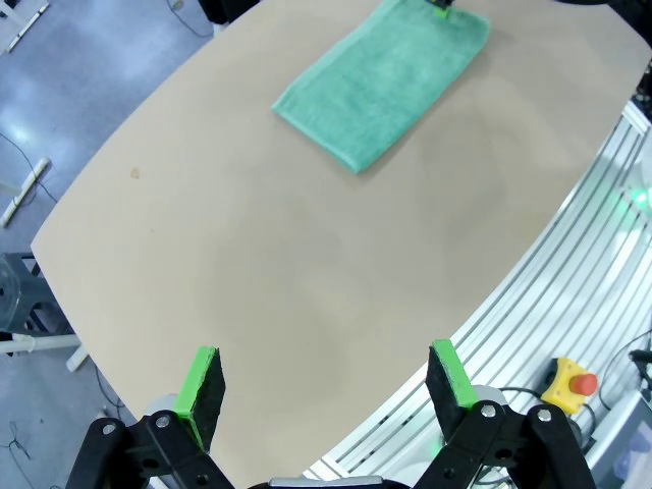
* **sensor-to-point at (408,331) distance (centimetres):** 45.8
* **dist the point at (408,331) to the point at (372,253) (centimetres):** 11.1
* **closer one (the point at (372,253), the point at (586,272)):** point at (372,253)
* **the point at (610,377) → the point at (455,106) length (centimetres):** 59.1
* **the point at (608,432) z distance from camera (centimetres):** 47.3
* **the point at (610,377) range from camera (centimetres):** 53.8
